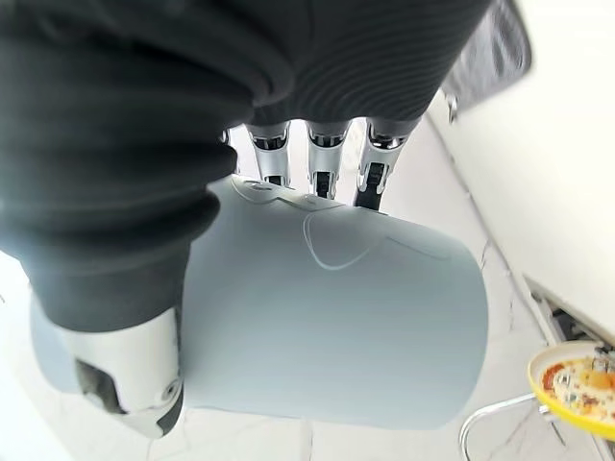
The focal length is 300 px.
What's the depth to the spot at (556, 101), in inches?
About 11 inches.
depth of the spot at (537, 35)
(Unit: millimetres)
About 257 millimetres.
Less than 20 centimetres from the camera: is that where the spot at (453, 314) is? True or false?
True.
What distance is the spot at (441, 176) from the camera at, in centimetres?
About 76 centimetres.
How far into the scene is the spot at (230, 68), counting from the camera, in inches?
About 2 inches.
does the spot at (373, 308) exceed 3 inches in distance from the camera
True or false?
True.
